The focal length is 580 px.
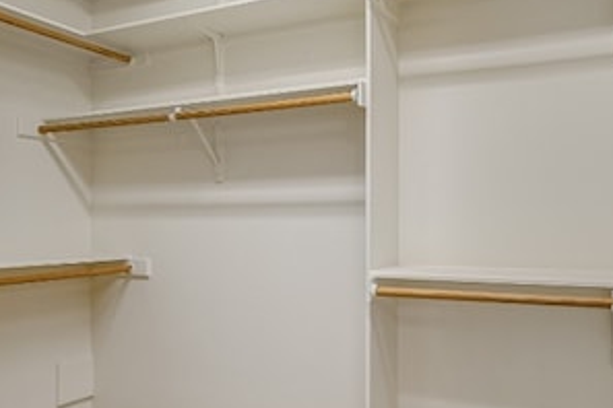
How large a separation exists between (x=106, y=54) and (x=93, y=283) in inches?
42.5

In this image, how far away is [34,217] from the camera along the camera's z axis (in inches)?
104

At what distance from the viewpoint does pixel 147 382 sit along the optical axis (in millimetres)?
2698

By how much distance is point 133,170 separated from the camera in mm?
2783

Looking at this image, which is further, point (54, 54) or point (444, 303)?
point (54, 54)

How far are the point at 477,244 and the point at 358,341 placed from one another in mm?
592

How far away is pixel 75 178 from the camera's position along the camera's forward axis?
284 centimetres

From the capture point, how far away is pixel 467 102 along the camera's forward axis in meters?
2.01

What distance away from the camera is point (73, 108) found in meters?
2.84

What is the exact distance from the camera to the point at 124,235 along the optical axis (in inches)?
110

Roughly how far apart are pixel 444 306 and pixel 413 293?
1.00ft

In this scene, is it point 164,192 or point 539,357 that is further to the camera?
point 164,192

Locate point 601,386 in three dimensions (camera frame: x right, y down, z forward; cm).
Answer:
(94, 58, 175)

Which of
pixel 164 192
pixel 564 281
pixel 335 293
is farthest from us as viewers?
pixel 164 192

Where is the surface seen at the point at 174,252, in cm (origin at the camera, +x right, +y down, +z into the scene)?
(-59, 23, 265)

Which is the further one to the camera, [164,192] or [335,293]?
[164,192]

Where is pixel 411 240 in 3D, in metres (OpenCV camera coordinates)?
(0.39, 0.14, 2.09)

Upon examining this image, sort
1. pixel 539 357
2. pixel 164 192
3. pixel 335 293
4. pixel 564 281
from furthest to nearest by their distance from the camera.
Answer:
pixel 164 192 > pixel 335 293 > pixel 539 357 > pixel 564 281

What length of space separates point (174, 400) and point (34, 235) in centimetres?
96

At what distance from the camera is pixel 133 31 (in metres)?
2.54

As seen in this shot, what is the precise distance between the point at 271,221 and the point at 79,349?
1.21 metres

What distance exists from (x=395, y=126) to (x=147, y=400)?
171 cm

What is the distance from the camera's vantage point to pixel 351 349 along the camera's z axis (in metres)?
2.20
